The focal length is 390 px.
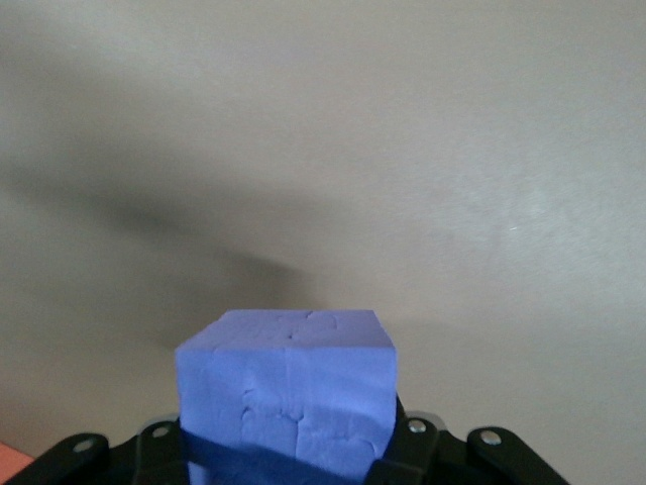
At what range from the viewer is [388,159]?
0.233 m

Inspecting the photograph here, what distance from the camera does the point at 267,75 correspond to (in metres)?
0.235

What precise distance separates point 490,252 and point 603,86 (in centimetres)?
11.1

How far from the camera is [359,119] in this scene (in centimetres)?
23.3

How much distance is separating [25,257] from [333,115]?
0.227 metres

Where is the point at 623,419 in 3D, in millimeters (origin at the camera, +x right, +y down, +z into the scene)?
(180, 106, 235)

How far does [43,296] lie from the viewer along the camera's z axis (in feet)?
0.866

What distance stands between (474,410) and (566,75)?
0.676 ft

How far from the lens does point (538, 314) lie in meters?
0.234

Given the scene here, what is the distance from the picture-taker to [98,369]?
265 millimetres

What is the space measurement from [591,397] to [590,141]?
0.153 metres

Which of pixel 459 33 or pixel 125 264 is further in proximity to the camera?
pixel 125 264

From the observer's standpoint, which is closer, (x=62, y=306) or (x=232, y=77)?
(x=232, y=77)

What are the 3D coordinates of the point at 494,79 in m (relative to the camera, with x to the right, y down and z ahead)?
(0.097, -0.095, 0.223)

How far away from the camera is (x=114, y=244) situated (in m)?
0.255

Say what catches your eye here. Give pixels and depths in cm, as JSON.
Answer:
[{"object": "blue-violet foam cube", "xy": [288, 399], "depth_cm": 10.1}]

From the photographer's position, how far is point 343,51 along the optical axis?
0.753 ft
